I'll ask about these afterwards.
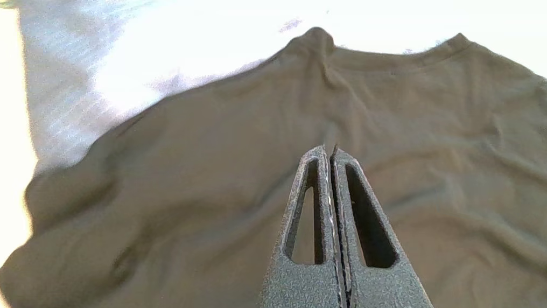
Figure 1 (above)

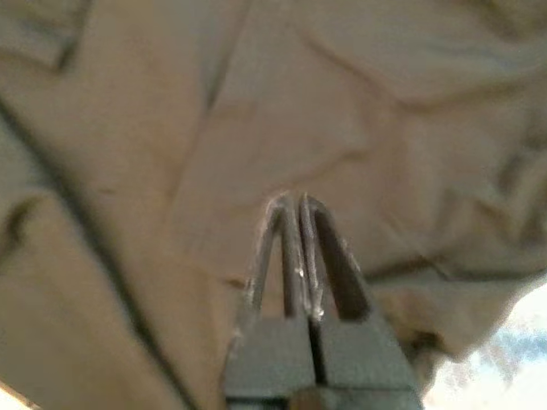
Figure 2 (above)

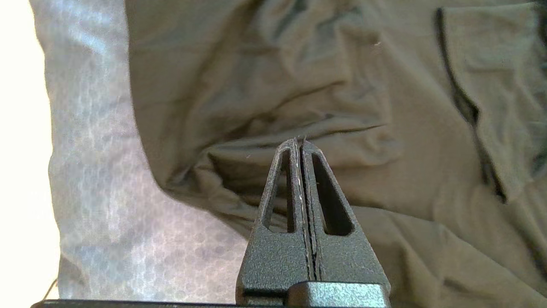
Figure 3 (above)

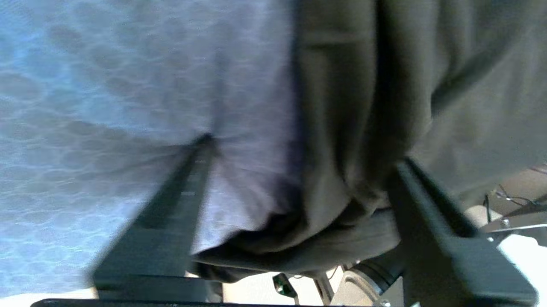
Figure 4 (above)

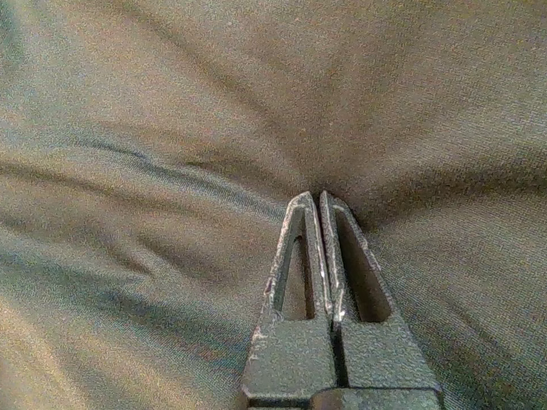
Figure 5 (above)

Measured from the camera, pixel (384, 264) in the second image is 7.6in away.
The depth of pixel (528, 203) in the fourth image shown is 13.2in.
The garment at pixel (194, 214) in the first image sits 10.4in from the camera.
